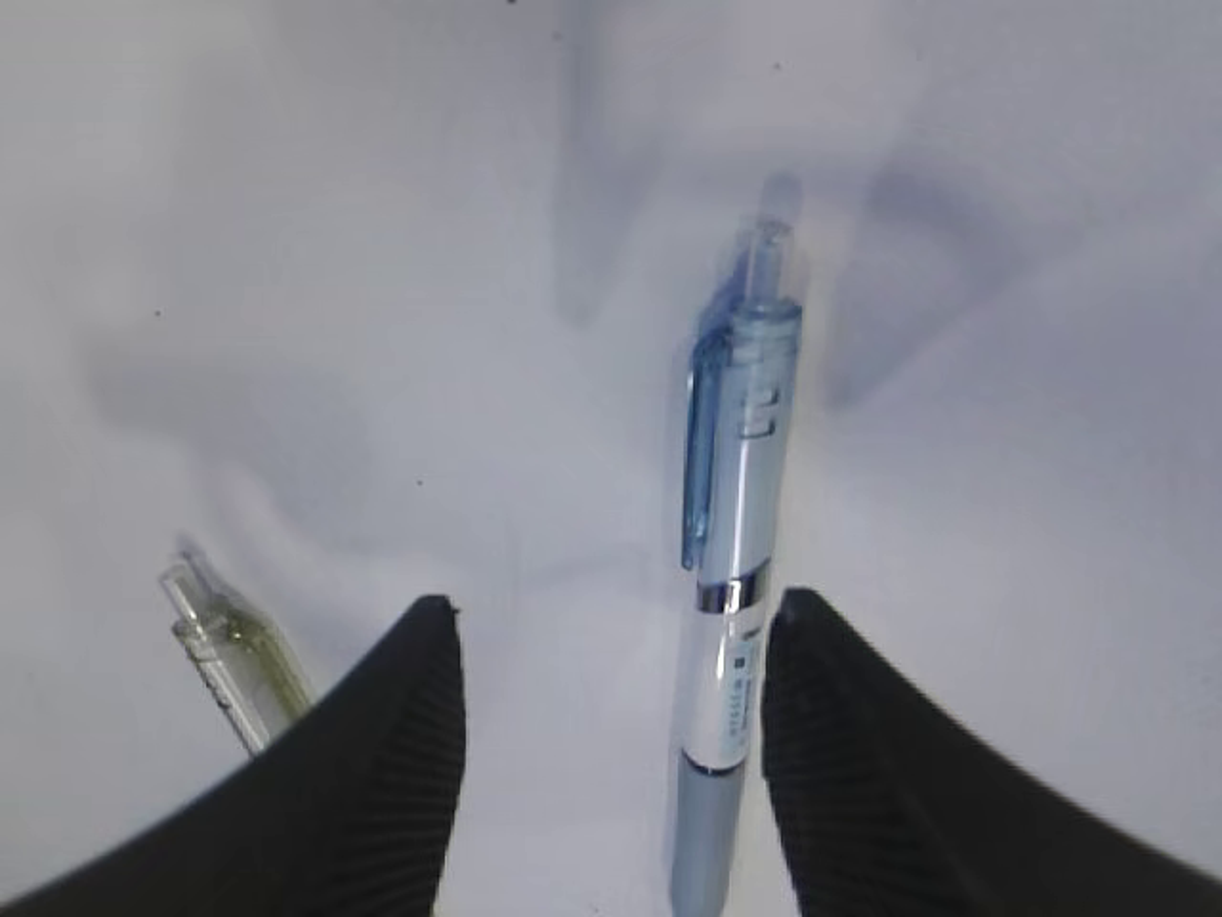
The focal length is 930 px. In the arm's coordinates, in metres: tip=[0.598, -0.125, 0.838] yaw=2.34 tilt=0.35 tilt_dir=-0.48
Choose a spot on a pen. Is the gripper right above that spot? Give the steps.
Pen: at (745, 358)
Going straight down, the gripper lands at: (675, 468)
Offset right in the picture ≈ 0.010 m
Offset up in the picture ≈ 0.023 m
Picture right, in the arm's axes = (cos(yaw), sin(yaw)) = (cos(2.34), sin(2.34)) = (-0.696, 0.718)
Picture up, in the arm's axes = (-sin(yaw), cos(yaw)) = (-0.718, -0.696)
Move = offset right × picture right + offset up × picture up = 0.010 × (-0.696, 0.718) + 0.023 × (-0.718, -0.696) = (-0.023, -0.009) m
Target = tip + move = (0.598, -0.125) + (-0.023, -0.009) = (0.575, -0.134) m
Distance to move = √((-0.023)² + (-0.009)²) = 0.025 m
Lined up (within 0.02 m)? 0.025 ≥ 0.02, so no
